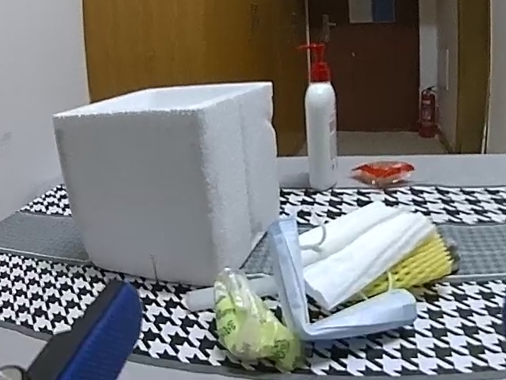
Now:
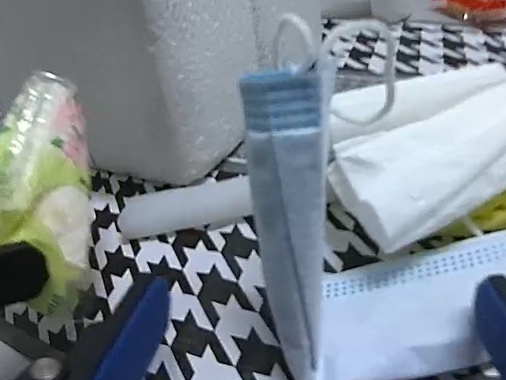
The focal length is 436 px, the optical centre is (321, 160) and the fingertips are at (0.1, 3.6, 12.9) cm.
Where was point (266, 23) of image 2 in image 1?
[254, 200]
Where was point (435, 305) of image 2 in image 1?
[349, 325]
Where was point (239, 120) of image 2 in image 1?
[245, 252]
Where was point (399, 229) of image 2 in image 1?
[332, 300]
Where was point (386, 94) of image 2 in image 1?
[321, 234]
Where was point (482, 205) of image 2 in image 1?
[367, 286]
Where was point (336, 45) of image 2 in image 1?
[288, 209]
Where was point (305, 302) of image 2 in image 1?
[298, 331]
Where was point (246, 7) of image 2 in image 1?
[245, 192]
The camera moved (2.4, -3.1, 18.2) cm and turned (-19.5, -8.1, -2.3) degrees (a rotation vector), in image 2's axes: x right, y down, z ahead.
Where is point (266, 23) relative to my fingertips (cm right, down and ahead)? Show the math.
Same point in image 1: (254, 200)
Lens distortion: small
Corrected for the turn = (254, 200) rotated by (19.5, 8.1, 2.3) degrees = (317, 48)
Shift in x = 317 − 266 = 51 px
Pixels from centre = 317 − 321 = -4 px
Depth = (focal length × move right − pixels from centre × move ahead) / shift = (436 × 2.4 − (-4) × 18.2) / 51 = (1046.4 − (-72.8)) / 51 = 1119.2 / 51 = 21.9 cm
Right of the camera ≈ -2.9 cm
Down from the camera ≈ -7.2 cm
Offset = (right, down, depth) − fingertips = (-2.9, -7.2, 21.9) − (0.1, 3.6, 12.9) = (-3.0, -10.8, 9.0) cm
Would closing now pinch that exact spot? no
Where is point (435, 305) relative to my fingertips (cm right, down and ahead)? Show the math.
Same point in image 1: (349, 325)
Lens distortion: too large to triangulate
Estimated depth ≈ 11.6 cm
Right of the camera ≈ 3.2 cm
Down from the camera ≈ 4.1 cm
Offset = (right, down, depth) − fingertips = (3.2, 4.1, 11.6) − (0.1, 3.6, 12.9) = (3.1, 0.5, -1.3) cm
Would closing now pinch that exact spot? maybe
